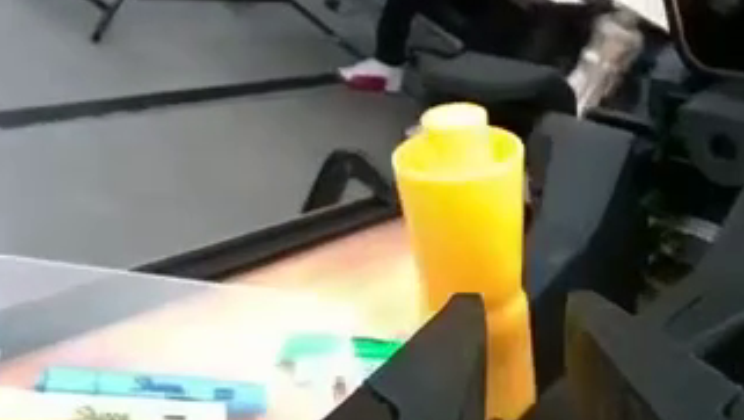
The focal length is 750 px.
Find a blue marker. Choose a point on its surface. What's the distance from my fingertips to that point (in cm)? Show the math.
Where the fingertips would meet: pixel (505, 328), depth ≈ 11.0 cm
Blue marker: pixel (66, 379), depth ≈ 39.1 cm
Ahead = object depth - fingertip depth = 39.1 - 11.0 = 28.1 cm
Right of the fingertips ≈ -20.4 cm
Down from the fingertips ≈ 7.6 cm
Straight-line distance = √(ahead² + right² + down²) = √(28.1² + (-20.4)² + 7.6²) = 35.5 cm
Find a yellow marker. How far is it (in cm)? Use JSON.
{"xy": [462, 163], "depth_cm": 10.1}
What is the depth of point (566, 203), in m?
0.17
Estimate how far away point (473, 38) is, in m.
2.53
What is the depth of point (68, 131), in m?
2.04
